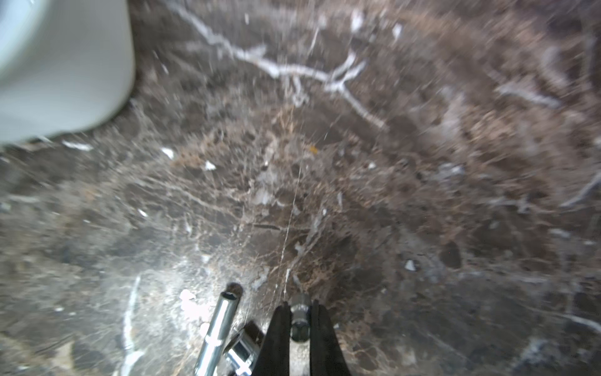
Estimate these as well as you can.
(1) At what distance from the camera does the surface at x=443, y=54 appear (m)?
Solution: The surface at x=443, y=54 sits 0.158 m from the camera.
(2) Roughly how far is the surface at x=298, y=234 from the surface at x=142, y=33 in the actual scene (m)?
Solution: The Euclidean distance from the surface at x=298, y=234 to the surface at x=142, y=33 measures 0.170 m.
(3) How far does the surface at x=298, y=234 lie from the point of view of this shot (m)?
Solution: The surface at x=298, y=234 sits 0.142 m from the camera.
(4) Is it more than 0.075 m from the camera to the surface at x=142, y=33? (Y/N)
Solution: Y
